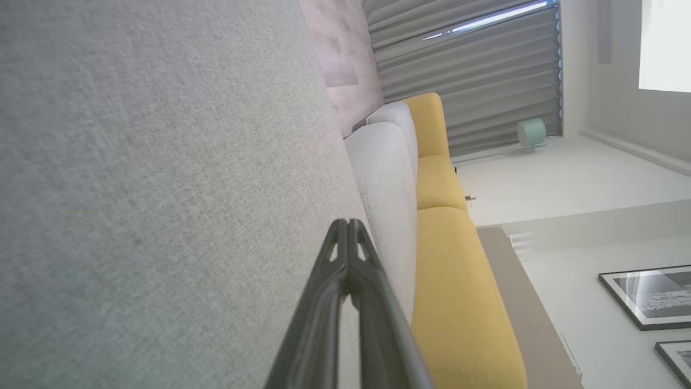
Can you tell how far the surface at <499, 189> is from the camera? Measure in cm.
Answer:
231 centimeters
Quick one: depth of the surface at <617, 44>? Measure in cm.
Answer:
228 centimeters
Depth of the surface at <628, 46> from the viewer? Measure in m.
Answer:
2.15 meters
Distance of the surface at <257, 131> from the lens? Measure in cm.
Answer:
19 centimeters
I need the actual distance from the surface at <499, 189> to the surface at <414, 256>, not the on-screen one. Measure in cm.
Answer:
168 centimeters
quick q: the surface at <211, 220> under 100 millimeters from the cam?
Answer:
no
